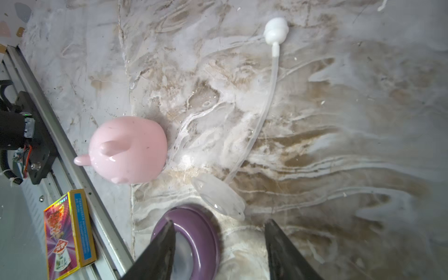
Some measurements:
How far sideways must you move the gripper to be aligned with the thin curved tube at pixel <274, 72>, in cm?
right 4.5 cm
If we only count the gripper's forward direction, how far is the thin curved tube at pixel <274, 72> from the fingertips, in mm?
81 mm
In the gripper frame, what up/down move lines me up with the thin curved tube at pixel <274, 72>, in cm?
up 7.6 cm
